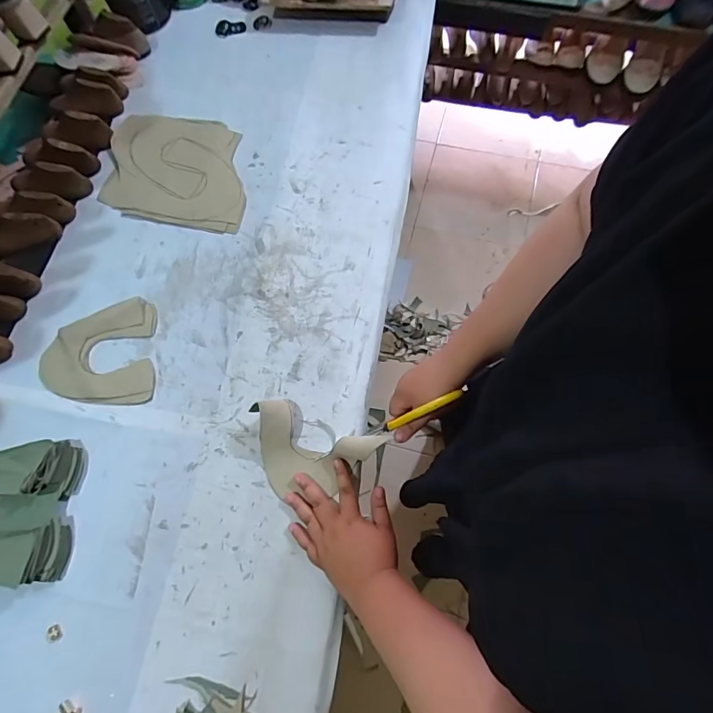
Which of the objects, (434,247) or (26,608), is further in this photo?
(434,247)

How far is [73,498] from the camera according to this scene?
0.567 metres

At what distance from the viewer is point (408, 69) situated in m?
0.801

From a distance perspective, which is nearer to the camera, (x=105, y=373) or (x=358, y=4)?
(x=105, y=373)

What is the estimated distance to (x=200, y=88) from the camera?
77.9 centimetres

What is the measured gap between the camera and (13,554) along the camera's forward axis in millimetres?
512

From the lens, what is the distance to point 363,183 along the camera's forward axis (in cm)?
70.7

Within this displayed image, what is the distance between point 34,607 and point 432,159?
5.740ft

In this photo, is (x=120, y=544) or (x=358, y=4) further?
(x=358, y=4)

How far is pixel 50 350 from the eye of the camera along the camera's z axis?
0.632 meters

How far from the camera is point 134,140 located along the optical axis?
76.0 cm

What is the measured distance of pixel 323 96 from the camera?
77.1 centimetres

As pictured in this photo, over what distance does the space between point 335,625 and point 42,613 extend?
0.370 m

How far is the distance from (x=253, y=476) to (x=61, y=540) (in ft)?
0.838

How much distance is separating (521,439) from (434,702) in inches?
9.18

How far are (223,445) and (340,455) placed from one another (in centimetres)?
16.7

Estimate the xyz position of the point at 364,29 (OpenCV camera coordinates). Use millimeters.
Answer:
(15, -648, 829)

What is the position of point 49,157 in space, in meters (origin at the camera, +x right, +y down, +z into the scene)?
(-0.512, -0.331, 0.697)

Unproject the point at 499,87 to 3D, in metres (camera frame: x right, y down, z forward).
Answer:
(0.466, -0.876, 1.361)

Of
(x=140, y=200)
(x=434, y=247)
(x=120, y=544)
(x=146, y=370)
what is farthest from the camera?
(x=434, y=247)

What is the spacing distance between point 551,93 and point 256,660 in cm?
164.0

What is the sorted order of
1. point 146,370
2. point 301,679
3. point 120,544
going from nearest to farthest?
point 301,679 → point 120,544 → point 146,370

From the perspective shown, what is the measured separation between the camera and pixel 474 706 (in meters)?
0.318
